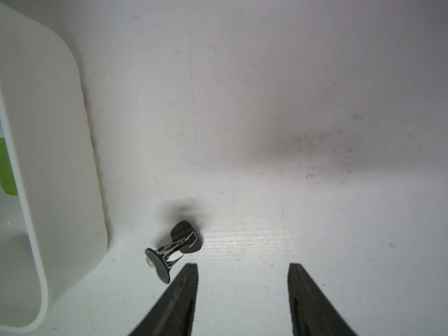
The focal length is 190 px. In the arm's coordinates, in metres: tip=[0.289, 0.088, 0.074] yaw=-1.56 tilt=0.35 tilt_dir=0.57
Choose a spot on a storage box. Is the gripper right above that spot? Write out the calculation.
Storage box: at (55, 130)
Where the gripper would land: (253, 217)
Offset right in the picture ~ -0.150 m
Offset up in the picture ~ 0.067 m
Picture right, in the arm's axes = (cos(yaw), sin(yaw)) = (cos(-1.56), sin(-1.56)) = (0.011, -1.000)
Picture up, in the arm's axes = (-sin(yaw), cos(yaw)) = (1.000, 0.011)
Move = offset right * picture right + offset up * picture up = -0.150 * (0.011, -1.000) + 0.067 * (1.000, 0.011) = (0.065, 0.151) m
Target = tip + move = (0.289, 0.088) + (0.065, 0.151) = (0.354, 0.239) m
Distance to move = sqrt(0.065**2 + 0.151**2) = 0.164 m
Lined up (within 0.02 m)? 0.164 >= 0.02, so no
